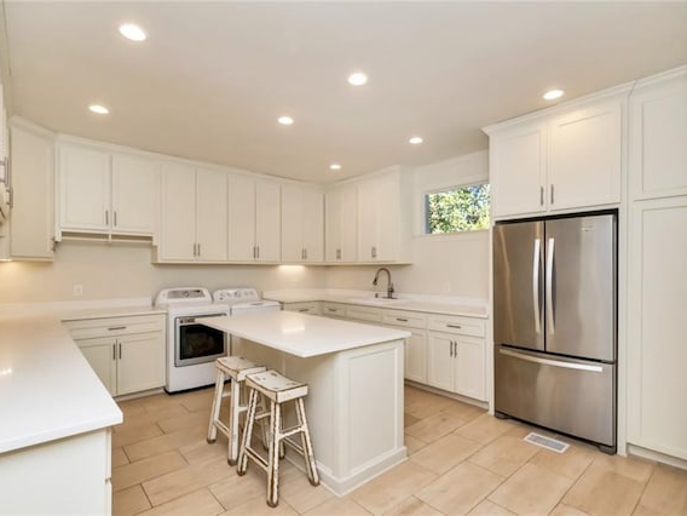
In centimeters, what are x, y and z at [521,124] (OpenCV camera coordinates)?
(146, -109, 302)

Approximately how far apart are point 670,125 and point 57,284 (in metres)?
5.23

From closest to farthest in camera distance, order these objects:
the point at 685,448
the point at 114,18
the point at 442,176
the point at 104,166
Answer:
the point at 114,18
the point at 685,448
the point at 104,166
the point at 442,176

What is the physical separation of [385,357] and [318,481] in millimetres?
833

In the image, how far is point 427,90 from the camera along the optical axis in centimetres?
252

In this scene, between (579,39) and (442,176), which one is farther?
(442,176)

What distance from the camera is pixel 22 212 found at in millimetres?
3052

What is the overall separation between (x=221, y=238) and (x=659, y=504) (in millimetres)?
4294

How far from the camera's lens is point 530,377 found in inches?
116

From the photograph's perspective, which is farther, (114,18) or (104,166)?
(104,166)

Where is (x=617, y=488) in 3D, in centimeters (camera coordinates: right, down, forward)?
(161, 136, 218)

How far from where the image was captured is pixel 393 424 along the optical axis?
2.46 m

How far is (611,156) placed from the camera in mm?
2586

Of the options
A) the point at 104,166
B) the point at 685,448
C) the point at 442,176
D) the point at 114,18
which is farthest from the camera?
the point at 442,176

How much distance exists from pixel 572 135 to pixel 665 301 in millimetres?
1303

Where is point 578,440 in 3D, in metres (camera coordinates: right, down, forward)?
(1.75, 1.35, 2.75)

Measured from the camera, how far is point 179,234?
4.10 meters

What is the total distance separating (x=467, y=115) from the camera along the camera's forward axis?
2961 mm

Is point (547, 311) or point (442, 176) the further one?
point (442, 176)

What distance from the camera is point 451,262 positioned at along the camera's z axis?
165 inches

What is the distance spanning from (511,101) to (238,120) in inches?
82.8

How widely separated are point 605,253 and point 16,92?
4.17m

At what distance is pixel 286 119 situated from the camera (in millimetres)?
3008
